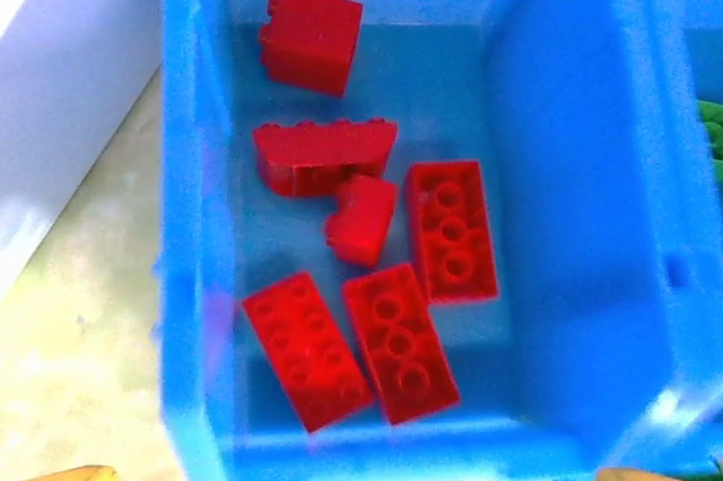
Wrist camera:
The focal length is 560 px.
> Is the red lego located at (387,308) situated within 10 inches of the tips of the gripper's fingers, straight-line?
Yes
> The red lego located at (387,308) is where the blue tray located at (523,60) has to end up. Which way does it move, left or right?
left
> From what you can see on screen, is the red lego located at (387,308) up or down from the blue tray located at (523,60)?
down
